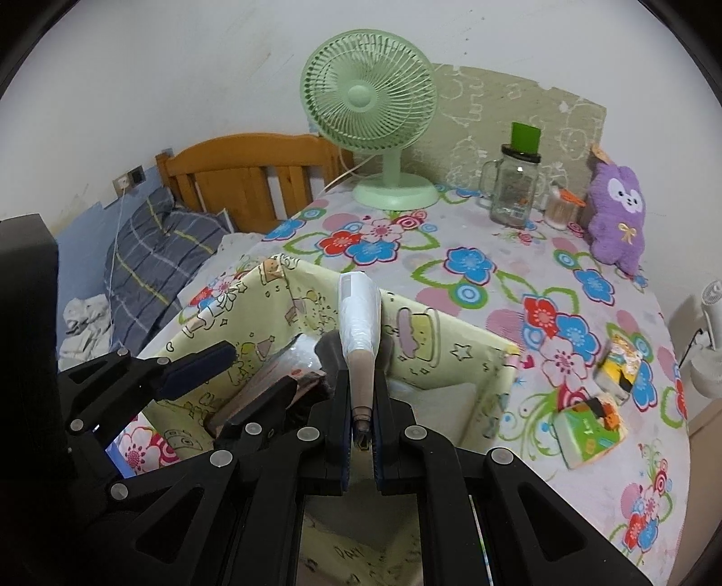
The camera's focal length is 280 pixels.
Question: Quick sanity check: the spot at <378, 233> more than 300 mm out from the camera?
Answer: yes

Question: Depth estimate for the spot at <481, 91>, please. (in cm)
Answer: 38.4 cm

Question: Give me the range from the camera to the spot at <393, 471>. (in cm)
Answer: 6.6 cm

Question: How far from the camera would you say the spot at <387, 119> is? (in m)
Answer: 0.330 m

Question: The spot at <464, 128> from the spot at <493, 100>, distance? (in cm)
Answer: 9.5 cm

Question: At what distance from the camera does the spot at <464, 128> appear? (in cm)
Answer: 45.9 cm

